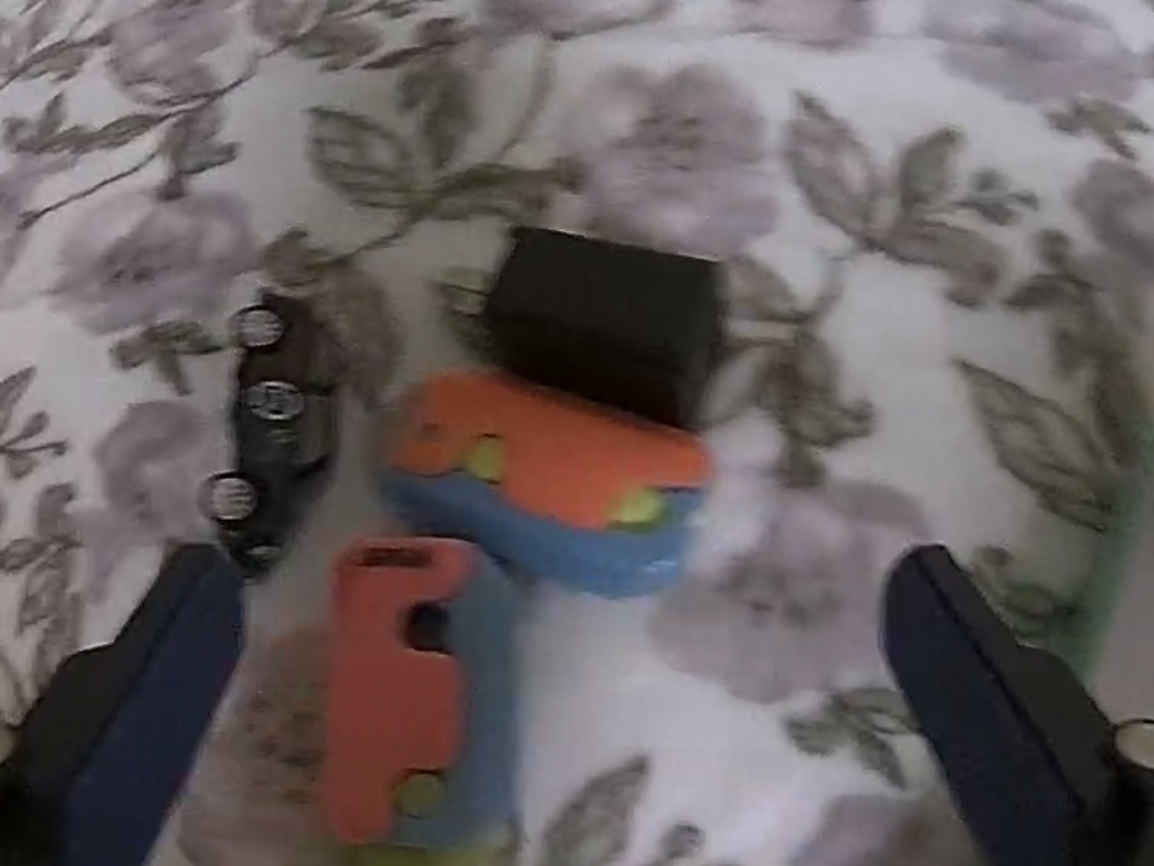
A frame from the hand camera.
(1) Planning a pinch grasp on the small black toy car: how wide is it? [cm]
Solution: 2.7
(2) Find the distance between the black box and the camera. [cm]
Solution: 20.3
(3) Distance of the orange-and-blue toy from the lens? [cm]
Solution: 20.6
